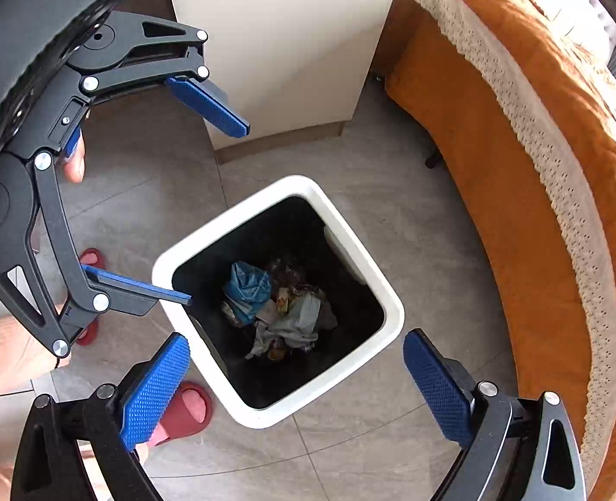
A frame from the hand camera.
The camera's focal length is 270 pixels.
[request] Which is nearest the camera out of pixel (x=216, y=361) and pixel (x=492, y=358)? Reply in plain English.
[reply] Pixel (x=216, y=361) is the nearer one.
[request] What's the length of the vector from pixel (x=216, y=361) to pixel (x=247, y=58)? Reply in plain English.
[reply] It comes to 16.6 inches.
[request] Does pixel (x=390, y=77) sit beyond the 44 inches mark from the camera? Yes or no?
[reply] no
[request] how far is it pixel (x=153, y=133) to pixel (x=508, y=344)
Reply in plain English.
[reply] Best guess: 46.4 inches.
[request] Identify the one closer to the camera: pixel (x=153, y=133) or pixel (x=247, y=58). Reply in plain English.
[reply] Pixel (x=247, y=58), by the look of it.
[request] Tell me the distance from the viewpoint to pixel (x=268, y=224). Reply in plain English.
[reply] Approximately 12.9 inches.
[request] Camera distance of pixel (x=508, y=344)? Reply in plain English.
[reply] I'd estimate 22.0 inches.
